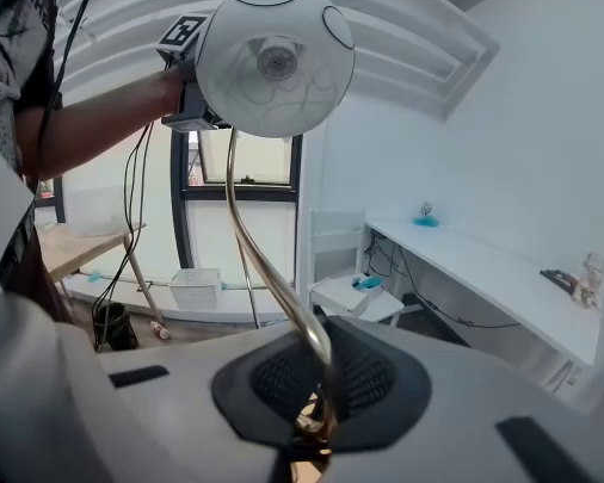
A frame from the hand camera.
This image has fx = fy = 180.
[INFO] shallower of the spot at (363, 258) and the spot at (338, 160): The spot at (338, 160)
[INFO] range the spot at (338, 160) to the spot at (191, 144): 117 cm
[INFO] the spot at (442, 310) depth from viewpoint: 107 cm
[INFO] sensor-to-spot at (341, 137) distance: 97 cm
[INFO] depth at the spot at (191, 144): 124 cm
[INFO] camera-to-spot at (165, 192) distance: 118 cm
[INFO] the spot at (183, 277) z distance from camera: 130 cm
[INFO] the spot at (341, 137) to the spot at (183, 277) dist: 151 cm
